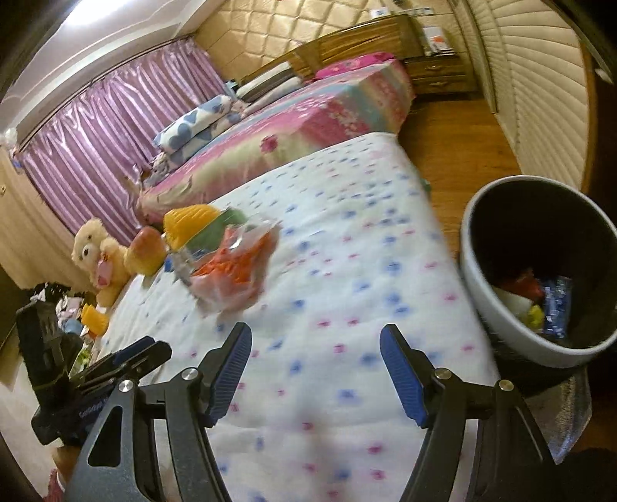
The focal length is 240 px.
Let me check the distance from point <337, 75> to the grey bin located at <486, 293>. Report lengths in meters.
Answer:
1.933
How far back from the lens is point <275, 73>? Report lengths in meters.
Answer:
1.442
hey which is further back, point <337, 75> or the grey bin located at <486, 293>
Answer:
point <337, 75>
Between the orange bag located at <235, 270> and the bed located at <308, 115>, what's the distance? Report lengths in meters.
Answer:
0.625
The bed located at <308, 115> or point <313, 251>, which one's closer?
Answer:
point <313, 251>
